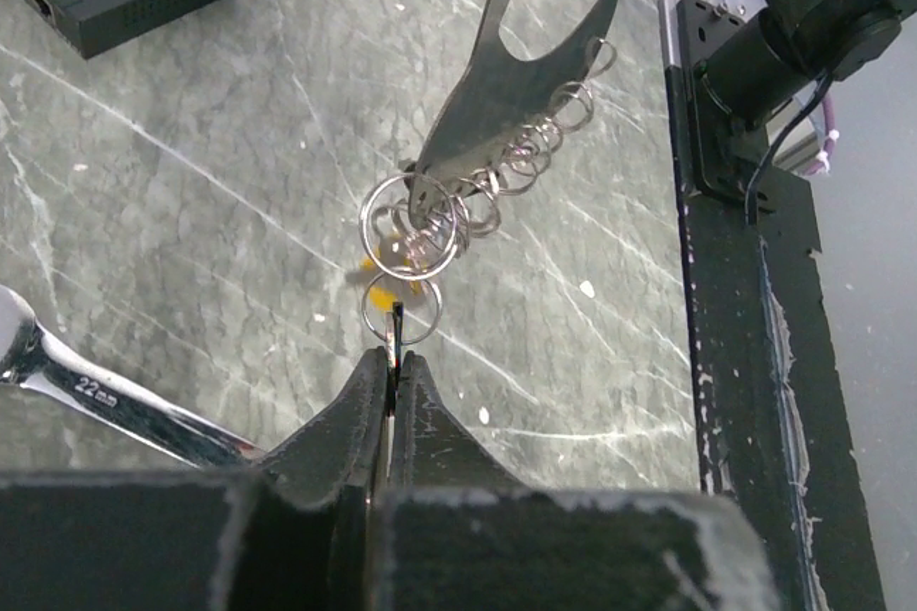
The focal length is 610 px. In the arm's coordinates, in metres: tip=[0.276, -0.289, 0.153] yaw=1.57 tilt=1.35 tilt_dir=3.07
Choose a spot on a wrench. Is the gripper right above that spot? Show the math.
Wrench: pixel (19, 357)
Where the gripper would land: (312, 462)
Offset right in the picture ≈ -0.121 m
Offset up in the picture ≈ 0.030 m
Picture right, in the arm's axes = (cos(yaw), sin(yaw)) = (cos(1.57), sin(1.57)) = (0.001, 1.000)
Picture up, in the arm's axes = (-sin(yaw), cos(yaw)) = (-1.000, 0.001)
Move = offset right × picture right + offset up × picture up = -0.121 × (0.001, 1.000) + 0.030 × (-1.000, 0.001) = (-0.030, -0.121) m
New position = tip + move = (0.276, -0.289) + (-0.030, -0.121) = (0.246, -0.410) m
Length of the move = √((-0.030)² + (-0.121)²) = 0.125 m
Lined up (within 0.02 m)? 0.125 ≥ 0.02, so no
